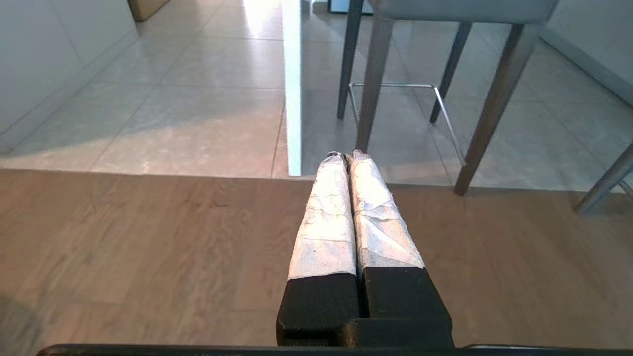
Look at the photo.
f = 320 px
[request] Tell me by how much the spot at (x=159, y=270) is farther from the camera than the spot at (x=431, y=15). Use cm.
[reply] 15.3
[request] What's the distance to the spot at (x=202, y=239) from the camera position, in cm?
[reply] 86.2
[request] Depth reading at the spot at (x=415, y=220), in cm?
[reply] 93.7
